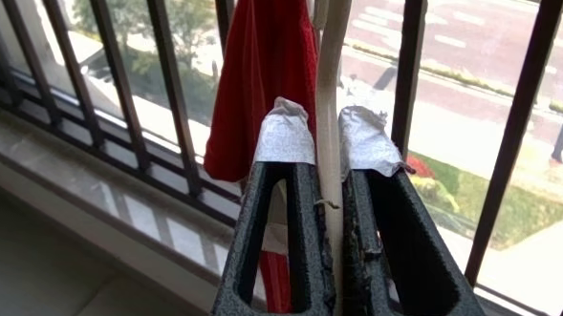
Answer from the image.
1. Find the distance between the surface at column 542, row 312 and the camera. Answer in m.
It's about 0.997 meters away.
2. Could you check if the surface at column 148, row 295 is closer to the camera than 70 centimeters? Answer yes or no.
no
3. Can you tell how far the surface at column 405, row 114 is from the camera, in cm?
That's 89.7 centimeters.
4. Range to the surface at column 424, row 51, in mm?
Estimated at 827 millimeters.
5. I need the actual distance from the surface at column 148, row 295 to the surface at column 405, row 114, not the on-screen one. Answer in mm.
797 millimeters or so.
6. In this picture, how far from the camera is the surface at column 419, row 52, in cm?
82.8 centimeters, roughly.
